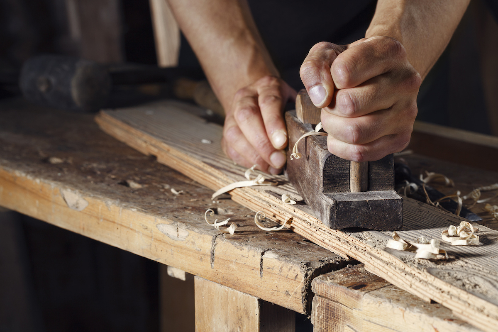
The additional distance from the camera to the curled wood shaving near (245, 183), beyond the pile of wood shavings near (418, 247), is 6.6 in.
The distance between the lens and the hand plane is 24.4 in.
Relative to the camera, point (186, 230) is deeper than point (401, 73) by 3.7 in.
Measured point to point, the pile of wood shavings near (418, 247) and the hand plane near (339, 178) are 3.8 in apart.
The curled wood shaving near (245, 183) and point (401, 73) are 9.4 in apart.
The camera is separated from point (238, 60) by 35.9 in.
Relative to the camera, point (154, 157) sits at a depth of 37.3 in.
